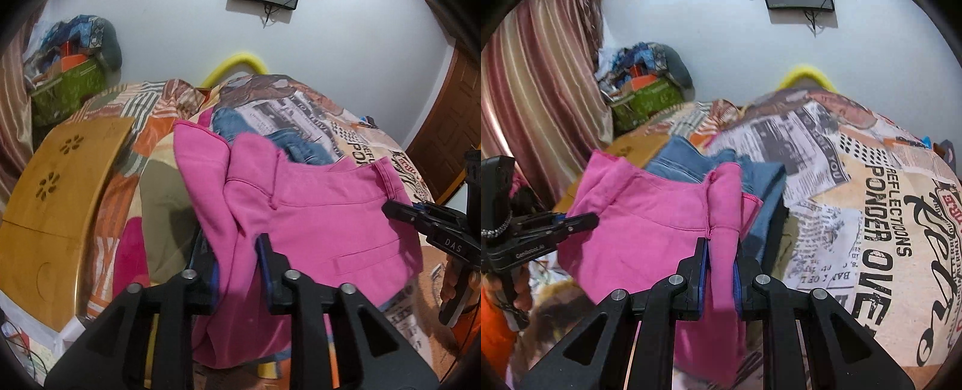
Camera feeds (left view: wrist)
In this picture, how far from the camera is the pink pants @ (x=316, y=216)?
Roughly 14.8 centimetres.

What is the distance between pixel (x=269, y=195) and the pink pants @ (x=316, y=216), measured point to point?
Somewhere around 5.2 centimetres.

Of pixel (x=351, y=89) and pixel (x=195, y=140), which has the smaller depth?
Pixel (x=195, y=140) is nearer the lens.

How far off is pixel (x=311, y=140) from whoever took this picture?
It's 37.6 centimetres away.

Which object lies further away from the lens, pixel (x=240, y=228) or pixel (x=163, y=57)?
It would be pixel (x=163, y=57).

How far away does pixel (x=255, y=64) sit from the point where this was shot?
Depth: 99.9 centimetres.

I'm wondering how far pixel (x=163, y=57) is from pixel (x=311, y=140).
115.3 centimetres

